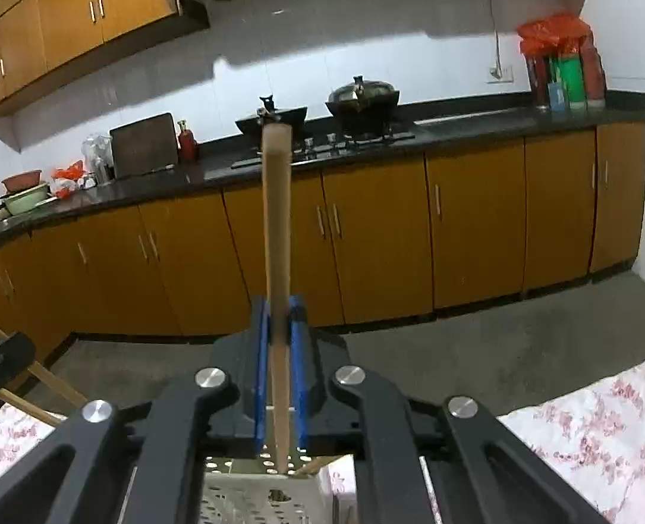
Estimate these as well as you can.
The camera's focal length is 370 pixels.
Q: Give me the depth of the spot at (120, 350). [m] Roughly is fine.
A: About 1.67 m
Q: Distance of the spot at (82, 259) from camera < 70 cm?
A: No
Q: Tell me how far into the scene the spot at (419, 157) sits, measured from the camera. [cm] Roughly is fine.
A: About 124 cm
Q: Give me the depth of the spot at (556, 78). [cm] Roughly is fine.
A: About 141 cm
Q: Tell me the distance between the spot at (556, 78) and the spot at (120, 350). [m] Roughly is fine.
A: About 2.66 m
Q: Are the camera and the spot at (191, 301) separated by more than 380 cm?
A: No
